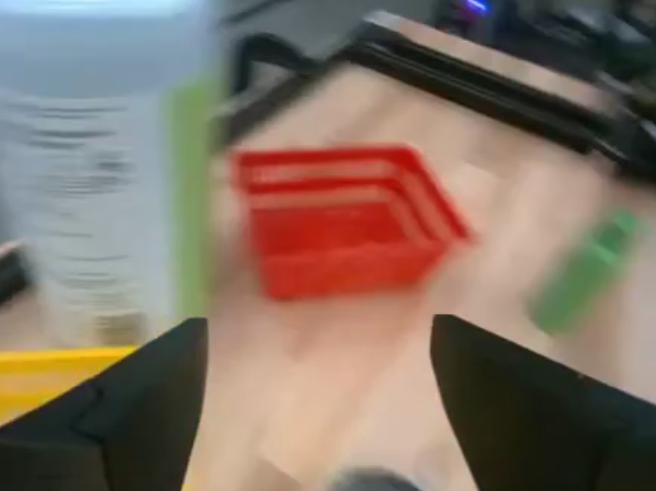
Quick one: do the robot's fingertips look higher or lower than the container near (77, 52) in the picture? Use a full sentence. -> The robot's fingertips are lower in the picture.
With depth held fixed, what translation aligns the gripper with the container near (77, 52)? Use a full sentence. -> To face the container near (77, 52) head-on, the hand should translate 7.9 cm to the left and 6.3 cm up.
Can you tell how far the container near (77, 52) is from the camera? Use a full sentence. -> The container near (77, 52) has a depth from the camera of 16.3 cm.
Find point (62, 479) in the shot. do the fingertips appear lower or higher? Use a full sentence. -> In the shot, the fingertips appear higher than point (62, 479).
